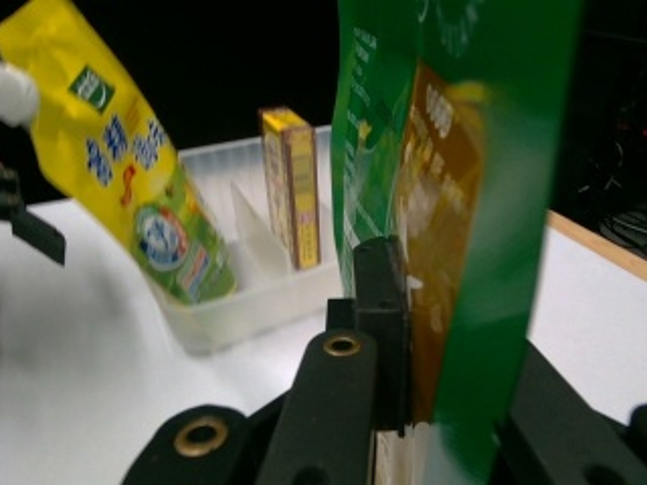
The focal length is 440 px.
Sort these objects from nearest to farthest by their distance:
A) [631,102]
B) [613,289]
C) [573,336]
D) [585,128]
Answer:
[573,336] < [613,289] < [585,128] < [631,102]

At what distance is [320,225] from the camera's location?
37.5cm

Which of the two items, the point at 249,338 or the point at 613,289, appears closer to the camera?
the point at 249,338

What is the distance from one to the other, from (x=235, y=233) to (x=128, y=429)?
19.8cm

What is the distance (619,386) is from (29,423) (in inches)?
14.57

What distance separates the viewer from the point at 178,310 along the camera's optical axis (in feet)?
0.90

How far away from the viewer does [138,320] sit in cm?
34.0

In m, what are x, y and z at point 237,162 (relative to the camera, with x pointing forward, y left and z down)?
(0.392, 0.075, -0.070)

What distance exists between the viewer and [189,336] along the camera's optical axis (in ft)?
0.96

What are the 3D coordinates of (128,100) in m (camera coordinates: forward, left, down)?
(0.279, 0.120, -0.088)

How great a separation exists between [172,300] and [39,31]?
0.16 meters

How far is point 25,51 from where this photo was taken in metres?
0.23

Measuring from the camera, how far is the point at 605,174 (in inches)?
63.20

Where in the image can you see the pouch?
(474, 152)

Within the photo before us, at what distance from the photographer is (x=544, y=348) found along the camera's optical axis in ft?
1.01

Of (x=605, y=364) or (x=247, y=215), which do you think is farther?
(x=247, y=215)

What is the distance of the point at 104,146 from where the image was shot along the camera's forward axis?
0.25 meters

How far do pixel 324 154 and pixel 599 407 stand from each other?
0.30m
